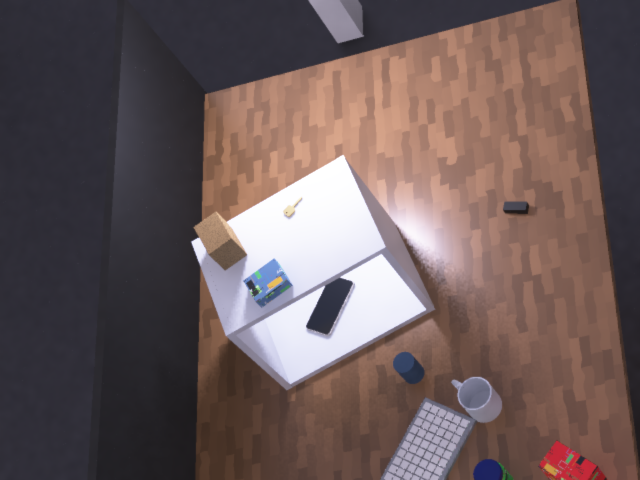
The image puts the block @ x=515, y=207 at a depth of 10.7 feet.
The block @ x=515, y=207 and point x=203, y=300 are 2.6 feet apart.
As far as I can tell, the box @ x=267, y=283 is 10.0 feet from the camera.
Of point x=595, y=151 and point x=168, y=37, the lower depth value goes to point x=595, y=151.
